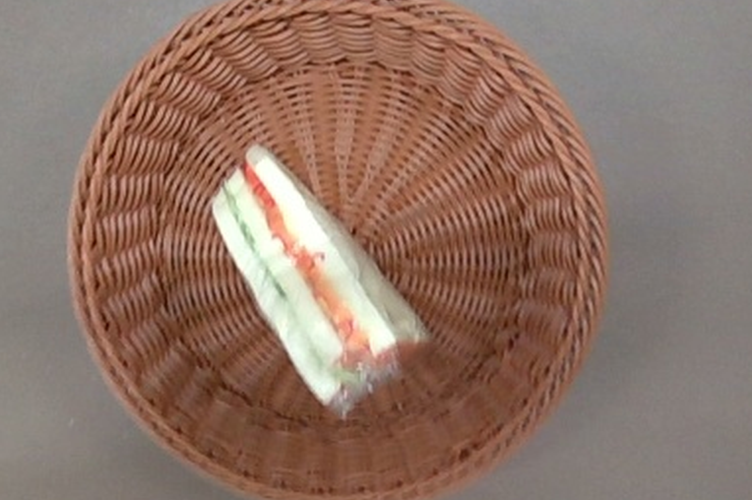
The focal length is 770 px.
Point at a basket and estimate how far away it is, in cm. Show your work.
Location: (528, 136)
Edge pixels: (148, 54), (526, 433)
Size in pixels = √((526 − 148)² + (433 − 54)²) = 535 px
Actual size ≈ 28.6 cm
Depth = focal length × actual size / size in pixels = 770 × 28.6 / 535 = 41.2 cm
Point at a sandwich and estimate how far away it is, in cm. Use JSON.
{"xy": [312, 282], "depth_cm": 37.0}
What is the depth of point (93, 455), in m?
0.508
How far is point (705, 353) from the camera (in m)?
0.486
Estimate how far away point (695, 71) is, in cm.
43.3
